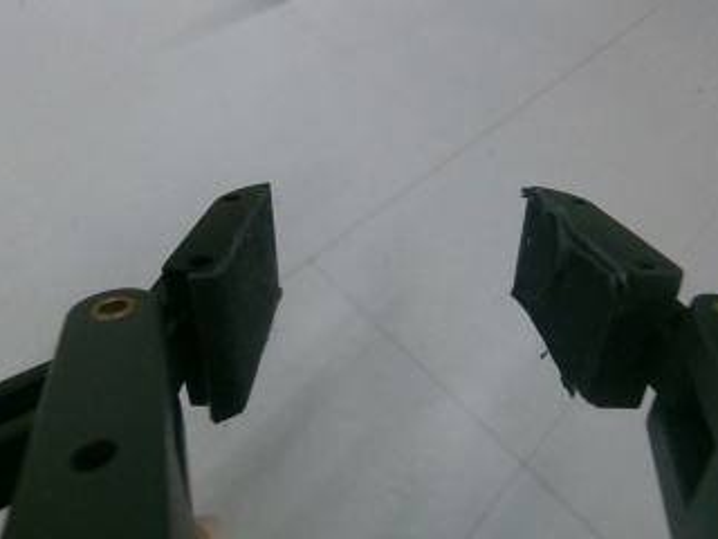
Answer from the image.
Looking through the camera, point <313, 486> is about 5.2 inches away.
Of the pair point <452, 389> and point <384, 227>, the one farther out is point <384, 227>.
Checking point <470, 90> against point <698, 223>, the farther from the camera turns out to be point <470, 90>.
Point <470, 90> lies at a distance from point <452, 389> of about 5.7 inches.
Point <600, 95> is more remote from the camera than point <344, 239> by 2.1 inches.
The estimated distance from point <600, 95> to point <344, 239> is 6.0 inches.
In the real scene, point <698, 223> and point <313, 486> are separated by 7.1 inches, point to point.
